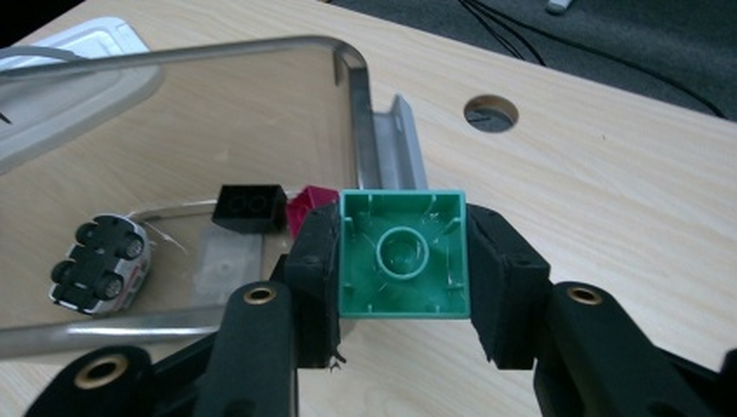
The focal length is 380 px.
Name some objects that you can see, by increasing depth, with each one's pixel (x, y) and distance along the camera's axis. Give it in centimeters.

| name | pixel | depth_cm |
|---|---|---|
| translucent toy block | [404, 254] | 11.7 |
| toy car | [106, 266] | 24.5 |
| clear plastic container | [164, 132] | 36.6 |
| white plastic lid | [46, 125] | 37.3 |

